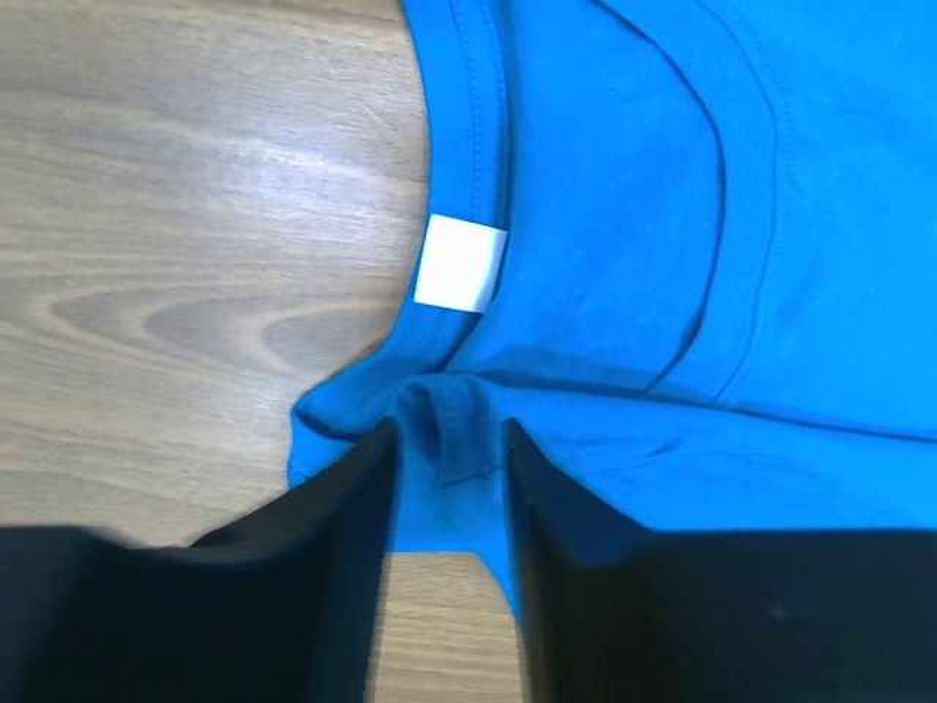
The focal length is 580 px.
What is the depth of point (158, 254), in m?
0.170
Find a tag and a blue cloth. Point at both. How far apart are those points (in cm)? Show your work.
Tag: pixel (460, 262), depth ~ 16.9 cm
Blue cloth: pixel (704, 172), depth ~ 16.7 cm
Gap across the image ~ 7.7 cm
Depth gap = 16.9 - 16.7 = 0.2 cm
Distance = sqrt(gap across the image**2 + depth gap**2) = sqrt(7.7**2 + 0.2**2) = 7.7 cm
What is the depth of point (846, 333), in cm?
18.2
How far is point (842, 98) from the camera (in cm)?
16.2
